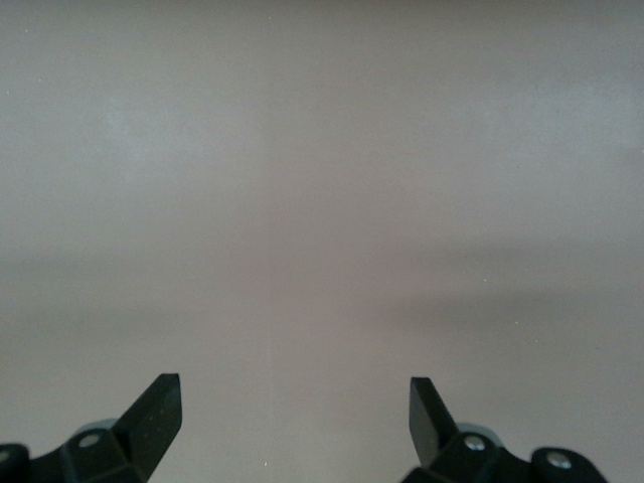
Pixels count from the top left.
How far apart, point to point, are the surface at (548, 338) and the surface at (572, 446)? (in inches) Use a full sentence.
In the real scene, the surface at (548, 338) and the surface at (572, 446) are separated by 6.8 inches, point to point.
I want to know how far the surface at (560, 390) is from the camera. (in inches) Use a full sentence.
Relative to the camera, the surface at (560, 390) sits at a depth of 22.0 inches.
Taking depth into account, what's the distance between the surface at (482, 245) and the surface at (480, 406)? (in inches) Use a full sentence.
The distance from the surface at (482, 245) to the surface at (480, 406) is 9.4 inches.
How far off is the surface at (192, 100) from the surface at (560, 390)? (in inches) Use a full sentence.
Going straight from the surface at (560, 390) to the surface at (192, 100) covers 25.7 inches.
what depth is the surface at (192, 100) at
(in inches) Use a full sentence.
Measured from the camera, the surface at (192, 100) is 19.7 inches away.
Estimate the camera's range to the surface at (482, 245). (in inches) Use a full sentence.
From the lens, the surface at (482, 245) is about 20.8 inches away.
